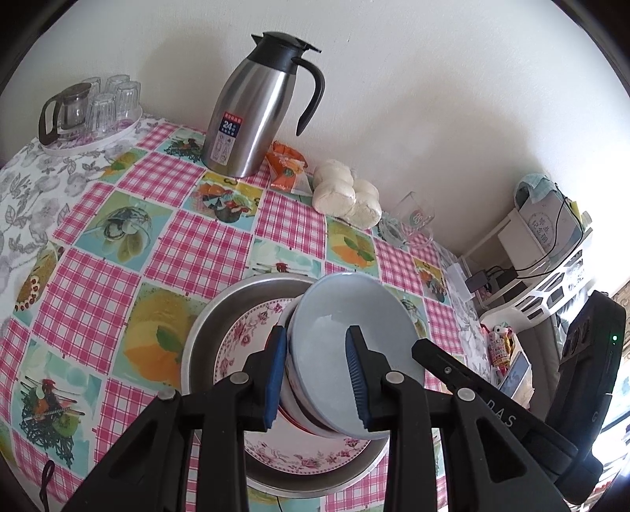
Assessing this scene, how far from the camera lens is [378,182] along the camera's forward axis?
60.0 centimetres

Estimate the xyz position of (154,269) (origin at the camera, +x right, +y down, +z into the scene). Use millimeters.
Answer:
(-194, -2, 249)

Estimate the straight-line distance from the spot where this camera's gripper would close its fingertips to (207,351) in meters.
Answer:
0.110

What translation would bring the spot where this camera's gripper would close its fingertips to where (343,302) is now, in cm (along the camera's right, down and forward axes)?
(2.2, -1.1, 4.9)

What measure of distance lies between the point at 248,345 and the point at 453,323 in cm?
48.3

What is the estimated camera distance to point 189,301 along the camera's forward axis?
0.828 feet

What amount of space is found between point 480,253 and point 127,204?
102.3 cm

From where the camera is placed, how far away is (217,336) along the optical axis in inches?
7.72

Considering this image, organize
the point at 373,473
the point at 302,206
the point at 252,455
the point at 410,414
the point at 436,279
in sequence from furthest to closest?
the point at 436,279 > the point at 302,206 > the point at 373,473 > the point at 252,455 > the point at 410,414

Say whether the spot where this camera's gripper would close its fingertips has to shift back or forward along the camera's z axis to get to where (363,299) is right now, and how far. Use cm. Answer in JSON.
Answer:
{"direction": "forward", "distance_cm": 5.4}

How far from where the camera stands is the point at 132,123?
1.116 feet

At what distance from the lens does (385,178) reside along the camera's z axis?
23.23 inches

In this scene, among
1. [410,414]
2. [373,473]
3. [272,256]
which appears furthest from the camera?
[272,256]

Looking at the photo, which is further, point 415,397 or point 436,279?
point 436,279

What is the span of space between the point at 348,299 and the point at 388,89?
49.8 cm

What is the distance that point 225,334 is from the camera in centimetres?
20.2

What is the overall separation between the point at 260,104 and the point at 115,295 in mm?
342

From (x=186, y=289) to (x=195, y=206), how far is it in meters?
0.142

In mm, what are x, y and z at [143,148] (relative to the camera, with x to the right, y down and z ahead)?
(-330, -237, 335)

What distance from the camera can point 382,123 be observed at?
1.555 ft

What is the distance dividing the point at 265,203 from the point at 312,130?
0.785ft

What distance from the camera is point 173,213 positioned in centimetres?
30.3

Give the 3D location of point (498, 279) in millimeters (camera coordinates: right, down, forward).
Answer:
(836, 37, 862)

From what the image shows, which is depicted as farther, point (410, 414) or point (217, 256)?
point (217, 256)

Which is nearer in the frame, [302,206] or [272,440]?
[272,440]

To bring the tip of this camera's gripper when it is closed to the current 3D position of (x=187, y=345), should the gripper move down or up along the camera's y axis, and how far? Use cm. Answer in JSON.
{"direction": "down", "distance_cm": 2.7}

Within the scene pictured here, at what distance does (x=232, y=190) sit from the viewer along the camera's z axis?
1.274ft
